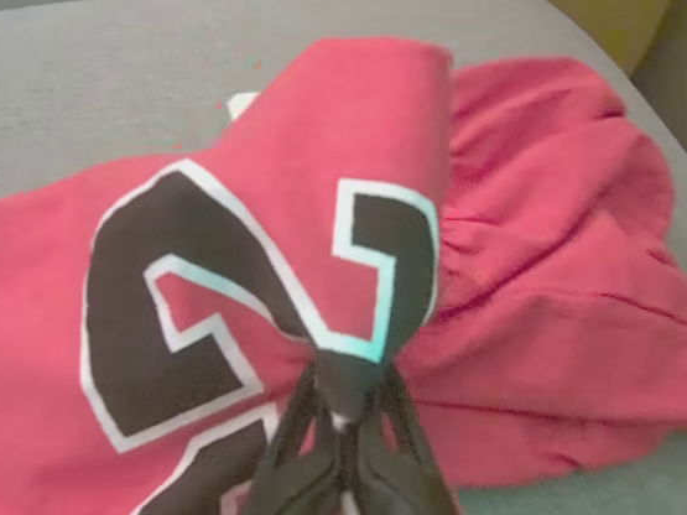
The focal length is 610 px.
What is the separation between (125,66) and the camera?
31.9cm

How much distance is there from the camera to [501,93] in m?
0.243

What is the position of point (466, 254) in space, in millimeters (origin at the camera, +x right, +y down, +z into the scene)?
(41, -1, 203)

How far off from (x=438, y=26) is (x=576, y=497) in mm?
278

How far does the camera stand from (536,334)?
0.186 metres

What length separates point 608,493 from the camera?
191 mm

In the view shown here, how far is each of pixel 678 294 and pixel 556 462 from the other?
0.240 ft

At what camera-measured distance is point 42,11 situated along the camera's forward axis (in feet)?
1.182

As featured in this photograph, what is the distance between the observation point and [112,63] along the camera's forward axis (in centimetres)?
32.0

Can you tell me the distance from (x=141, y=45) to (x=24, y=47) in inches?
2.38

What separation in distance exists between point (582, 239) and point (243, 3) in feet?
0.847

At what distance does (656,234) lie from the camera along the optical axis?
23.5cm

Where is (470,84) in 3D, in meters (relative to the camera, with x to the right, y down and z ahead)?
(0.048, -0.064, 0.237)

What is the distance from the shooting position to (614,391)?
188mm

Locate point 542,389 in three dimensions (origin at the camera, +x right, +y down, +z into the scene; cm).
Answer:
(6.1, 4.1, 18.4)

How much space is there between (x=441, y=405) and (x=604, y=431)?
0.053 meters

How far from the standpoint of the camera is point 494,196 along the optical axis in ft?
0.726

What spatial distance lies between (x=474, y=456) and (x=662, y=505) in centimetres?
6.6
